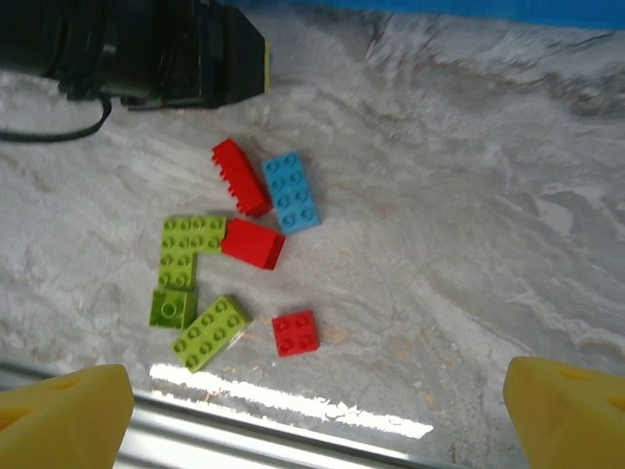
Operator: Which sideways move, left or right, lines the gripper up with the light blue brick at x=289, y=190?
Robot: left
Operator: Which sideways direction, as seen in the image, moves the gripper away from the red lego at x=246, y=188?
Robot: right
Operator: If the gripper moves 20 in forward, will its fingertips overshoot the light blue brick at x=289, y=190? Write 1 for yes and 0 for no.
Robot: 1
